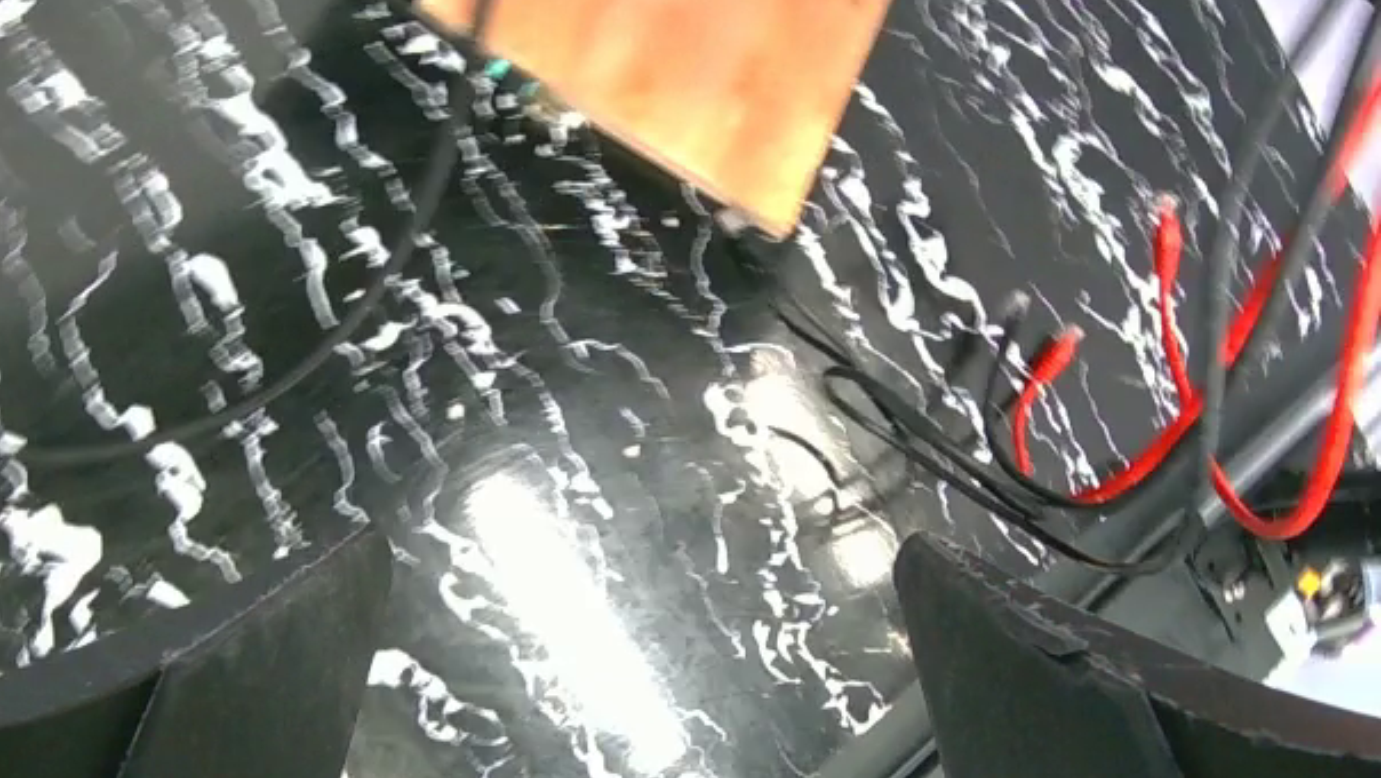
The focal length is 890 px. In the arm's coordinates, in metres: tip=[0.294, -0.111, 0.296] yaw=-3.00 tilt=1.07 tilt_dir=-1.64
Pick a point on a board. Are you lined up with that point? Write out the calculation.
Board: pixel (673, 14)
Spot straight below the gripper: (428, 569)
Gap right in the image ≈ 0.112 m
Gap up in the image ≈ 0.298 m
Image right, in the arm's axes = (cos(yaw), sin(yaw)) = (cos(-3.00), sin(-3.00)) = (-0.990, -0.141)
Image up, in the arm's axes = (-sin(yaw), cos(yaw)) = (0.141, -0.990)
Move = gap right * image right + gap up * image up = 0.112 * (-0.990, -0.141) + 0.298 * (0.141, -0.990) = (-0.069, -0.311) m
Target = tip + move = (0.294, -0.111) + (-0.069, -0.311) = (0.225, -0.422) m
Distance to move = sqrt((-0.069)^2 + (-0.311)^2) = 0.319 m
Lined up (within 0.02 m)? 0.319 >= 0.02, so no
